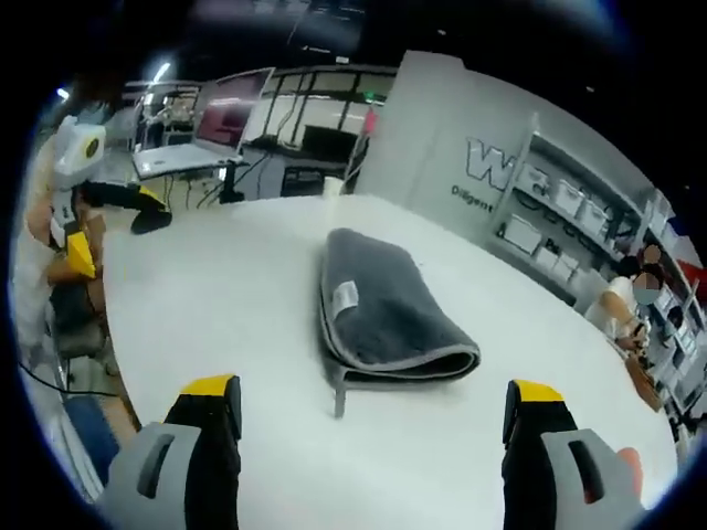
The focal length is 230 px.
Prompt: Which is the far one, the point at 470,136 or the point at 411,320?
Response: The point at 470,136

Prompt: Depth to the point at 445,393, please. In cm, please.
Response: 25.4 cm

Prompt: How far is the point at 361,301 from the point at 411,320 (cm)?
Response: 6.5 cm

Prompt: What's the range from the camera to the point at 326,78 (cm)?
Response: 301.1 cm

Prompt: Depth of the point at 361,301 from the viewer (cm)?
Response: 28.7 cm

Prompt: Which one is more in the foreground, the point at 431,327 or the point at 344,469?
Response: The point at 344,469

